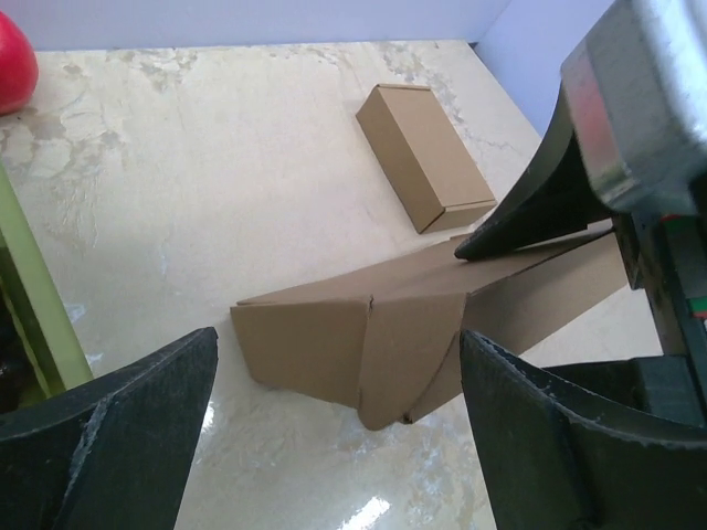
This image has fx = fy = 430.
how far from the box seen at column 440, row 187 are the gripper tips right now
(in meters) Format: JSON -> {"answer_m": 0.357}
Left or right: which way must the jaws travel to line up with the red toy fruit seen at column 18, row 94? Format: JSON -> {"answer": "left"}
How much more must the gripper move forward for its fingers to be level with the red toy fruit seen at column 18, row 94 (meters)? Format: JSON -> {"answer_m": 0.239}
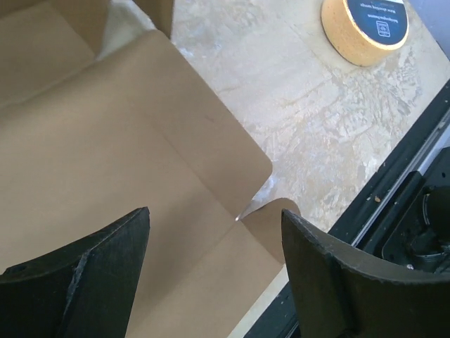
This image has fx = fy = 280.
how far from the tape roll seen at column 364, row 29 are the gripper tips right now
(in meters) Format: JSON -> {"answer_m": 0.283}
